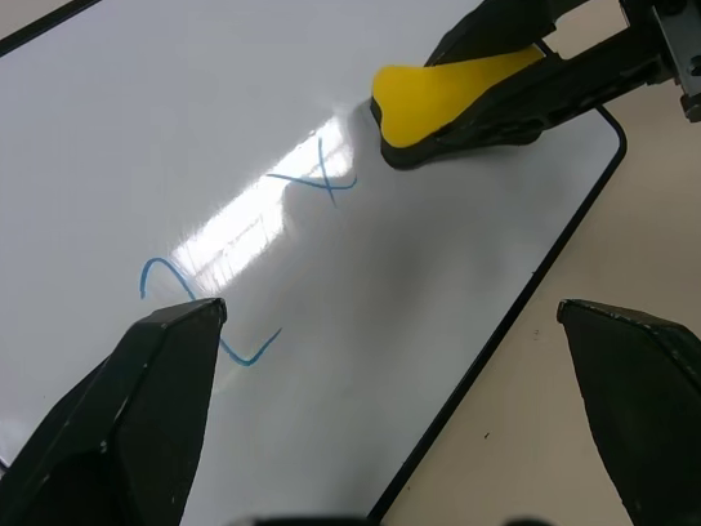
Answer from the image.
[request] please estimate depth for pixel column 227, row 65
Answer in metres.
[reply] Close to 0.195 m.
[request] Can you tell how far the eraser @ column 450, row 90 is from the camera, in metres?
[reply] The eraser @ column 450, row 90 sits about 0.188 m away.
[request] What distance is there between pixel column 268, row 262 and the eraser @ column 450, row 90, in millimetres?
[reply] It comes to 91 mm.
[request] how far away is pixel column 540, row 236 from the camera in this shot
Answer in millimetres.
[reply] 227 mm, roughly.
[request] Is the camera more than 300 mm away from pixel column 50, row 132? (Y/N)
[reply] N
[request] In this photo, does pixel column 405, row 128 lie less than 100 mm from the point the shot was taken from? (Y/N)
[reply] N
